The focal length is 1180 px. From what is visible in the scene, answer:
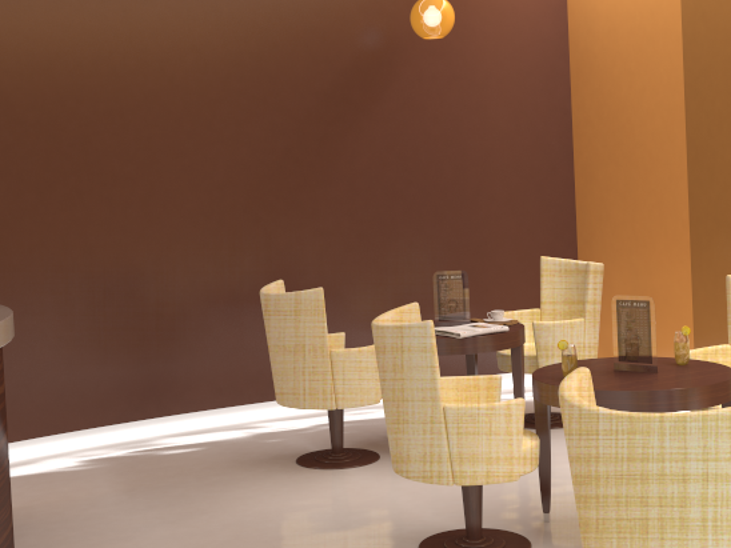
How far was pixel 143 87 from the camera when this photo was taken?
7562 millimetres

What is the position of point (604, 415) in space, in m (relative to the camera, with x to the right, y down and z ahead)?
(0.59, 0.35, 2.91)

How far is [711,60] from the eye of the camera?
7.05m

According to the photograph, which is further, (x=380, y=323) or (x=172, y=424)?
(x=172, y=424)

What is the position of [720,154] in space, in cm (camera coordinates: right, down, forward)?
(212, -72, 704)

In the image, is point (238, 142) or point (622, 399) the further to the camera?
point (238, 142)

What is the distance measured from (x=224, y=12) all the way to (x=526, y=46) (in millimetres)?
2286

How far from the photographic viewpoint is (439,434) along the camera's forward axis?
4.71m

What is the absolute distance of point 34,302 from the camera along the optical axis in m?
7.22

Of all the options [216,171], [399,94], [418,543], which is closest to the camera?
[418,543]

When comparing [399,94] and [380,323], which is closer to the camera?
[380,323]

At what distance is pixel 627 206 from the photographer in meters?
8.13

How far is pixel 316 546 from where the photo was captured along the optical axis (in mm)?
5196

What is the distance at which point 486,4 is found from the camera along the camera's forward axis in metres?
8.54

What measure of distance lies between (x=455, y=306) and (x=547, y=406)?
5.87ft

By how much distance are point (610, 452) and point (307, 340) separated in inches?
140

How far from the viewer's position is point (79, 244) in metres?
7.38

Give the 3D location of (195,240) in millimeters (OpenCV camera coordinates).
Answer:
(-1121, -221, 7796)

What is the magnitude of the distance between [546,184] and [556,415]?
6.46ft

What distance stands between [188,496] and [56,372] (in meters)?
1.66

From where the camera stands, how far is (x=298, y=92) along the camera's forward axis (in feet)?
26.5

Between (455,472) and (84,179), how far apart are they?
3666 mm

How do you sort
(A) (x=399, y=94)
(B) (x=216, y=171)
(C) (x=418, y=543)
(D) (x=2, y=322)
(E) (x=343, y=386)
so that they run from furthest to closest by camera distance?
(A) (x=399, y=94)
(B) (x=216, y=171)
(E) (x=343, y=386)
(C) (x=418, y=543)
(D) (x=2, y=322)
